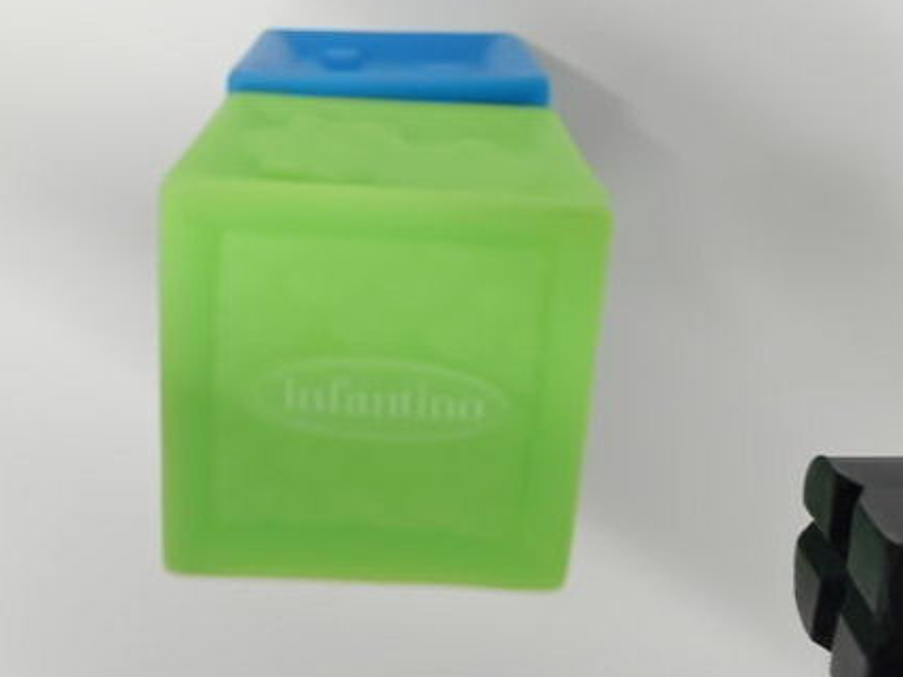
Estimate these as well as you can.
### I need the width of the embossed green cube.
Approx. 0.05 m.

### In this picture, how far from the camera is the embossed green cube?
Approx. 0.13 m.

